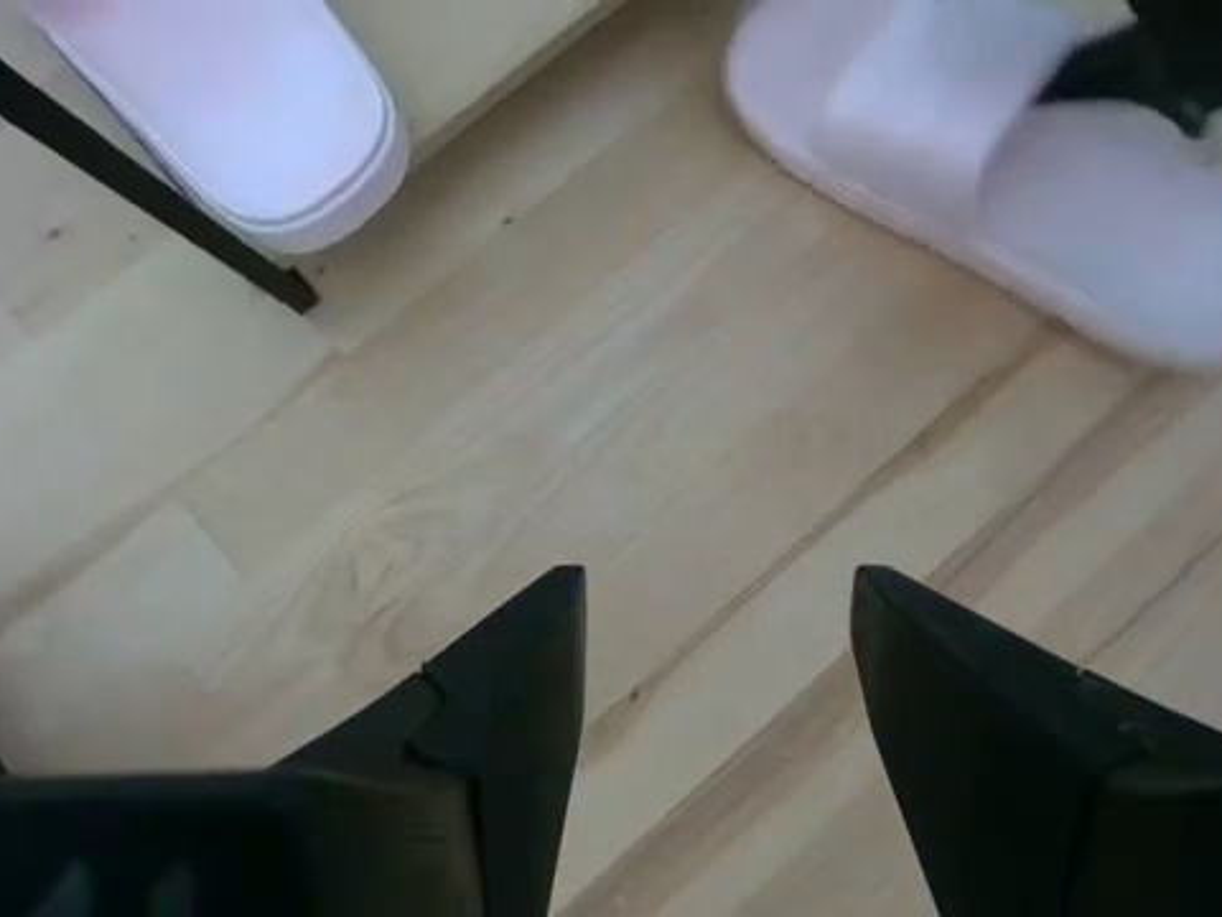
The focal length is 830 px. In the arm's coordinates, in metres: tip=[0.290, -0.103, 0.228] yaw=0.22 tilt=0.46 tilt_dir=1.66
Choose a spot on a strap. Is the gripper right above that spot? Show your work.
Strap: pixel (945, 77)
Going straight down, the gripper lands at: (645, 574)
Gap right in the picture: about 0.118 m
Gap up in the picture: about 0.197 m
Picture right, in the arm's axes = (cos(yaw), sin(yaw)) = (cos(0.22), sin(0.22)) = (0.976, 0.218)
Picture up, in the arm's axes = (-sin(yaw), cos(yaw)) = (-0.218, 0.976)
Move = gap right * picture right + gap up * picture up = 0.118 * (0.976, 0.218) + 0.197 * (-0.218, 0.976) = (0.072, 0.218) m
Target = tip + move = (0.290, -0.103) + (0.072, 0.218) = (0.362, 0.115) m
Length of the move = sqrt(0.072^2 + 0.218^2) = 0.230 m
Lined up (within 0.02 m)? 0.230 >= 0.02, so no
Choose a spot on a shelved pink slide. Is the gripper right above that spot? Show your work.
Shelved pink slide: pixel (1060, 194)
Going straight down, the gripper lands at: (645, 574)
Gap right in the picture: about 0.182 m
Gap up in the picture: about 0.165 m
Picture right, in the arm's axes = (cos(yaw), sin(yaw)) = (cos(0.22), sin(0.22)) = (0.976, 0.218)
Picture up, in the arm's axes = (-sin(yaw), cos(yaw)) = (-0.218, 0.976)
Move = gap right * picture right + gap up * picture up = 0.182 * (0.976, 0.218) + 0.165 * (-0.218, 0.976) = (0.142, 0.201) m
Target = tip + move = (0.290, -0.103) + (0.142, 0.201) = (0.432, 0.098) m
Length of the move = sqrt(0.142^2 + 0.201^2) = 0.246 m
Lined up (within 0.02 m)? 0.246 >= 0.02, so no
